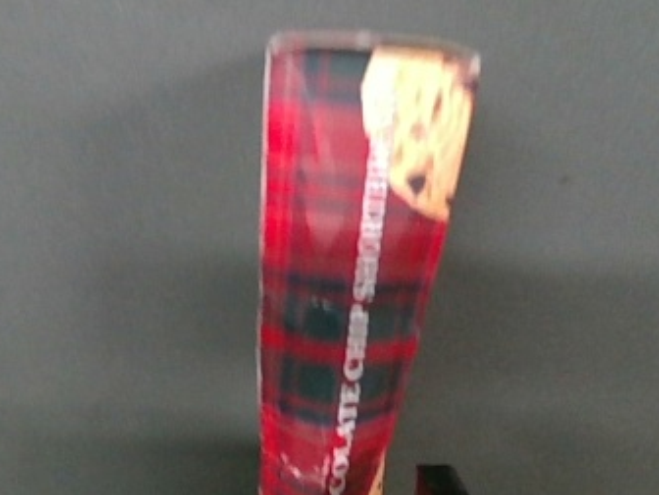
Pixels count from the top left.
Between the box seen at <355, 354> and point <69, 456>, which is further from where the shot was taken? Point <69, 456>.
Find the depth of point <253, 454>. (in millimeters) 251 millimeters.
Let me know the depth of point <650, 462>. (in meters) 0.264 meters.
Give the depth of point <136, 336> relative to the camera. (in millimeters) 238 millimeters.
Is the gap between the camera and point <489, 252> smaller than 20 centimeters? No.
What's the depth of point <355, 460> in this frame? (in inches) 6.0 inches.
